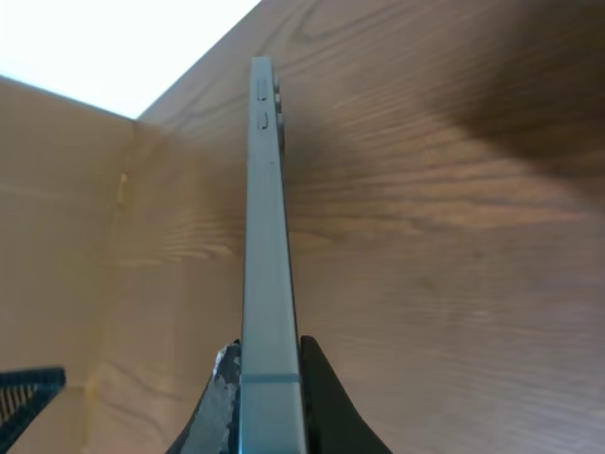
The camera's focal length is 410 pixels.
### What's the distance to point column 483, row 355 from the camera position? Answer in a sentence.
Its depth is about 250 mm.

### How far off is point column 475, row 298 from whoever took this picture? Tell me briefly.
Maybe 260 mm.

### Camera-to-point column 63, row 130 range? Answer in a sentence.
I'd say 829 mm.

